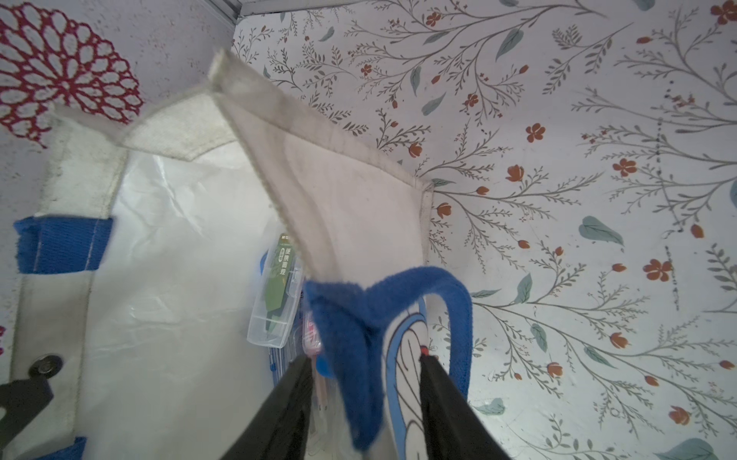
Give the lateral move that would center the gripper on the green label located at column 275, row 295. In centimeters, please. 8.8 cm left
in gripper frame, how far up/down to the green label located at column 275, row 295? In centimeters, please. 7.9 cm down
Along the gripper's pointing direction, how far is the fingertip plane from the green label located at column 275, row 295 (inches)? 5.1 in
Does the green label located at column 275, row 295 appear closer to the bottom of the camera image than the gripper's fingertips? no
